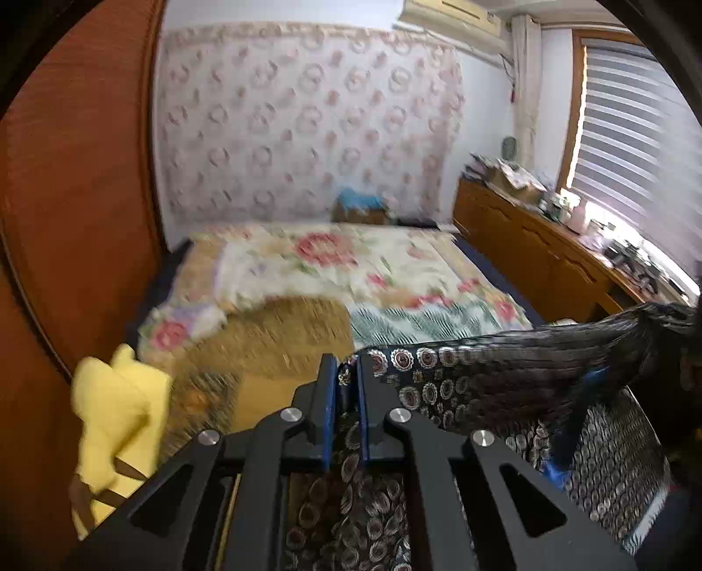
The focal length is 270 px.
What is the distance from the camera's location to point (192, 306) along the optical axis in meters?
0.684

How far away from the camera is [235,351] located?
0.785ft

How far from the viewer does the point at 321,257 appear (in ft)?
3.557

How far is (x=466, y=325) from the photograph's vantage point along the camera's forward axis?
2.572 feet

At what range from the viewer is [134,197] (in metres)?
0.688

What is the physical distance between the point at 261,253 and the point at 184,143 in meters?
1.206

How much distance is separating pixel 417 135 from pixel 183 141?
5.526 ft

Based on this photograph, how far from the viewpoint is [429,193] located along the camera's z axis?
6.630ft

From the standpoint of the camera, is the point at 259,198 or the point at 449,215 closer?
the point at 259,198

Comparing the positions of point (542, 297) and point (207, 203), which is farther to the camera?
point (207, 203)

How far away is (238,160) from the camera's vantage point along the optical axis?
1.588 m

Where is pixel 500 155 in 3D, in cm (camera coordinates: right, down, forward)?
(138.6, -123.9, 194.2)

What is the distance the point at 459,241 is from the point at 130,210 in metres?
1.565

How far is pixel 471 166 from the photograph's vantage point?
6.194ft

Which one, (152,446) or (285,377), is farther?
(152,446)

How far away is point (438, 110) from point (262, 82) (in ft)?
4.237

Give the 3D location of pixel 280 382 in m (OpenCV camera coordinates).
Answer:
(-0.060, 0.080, 0.226)
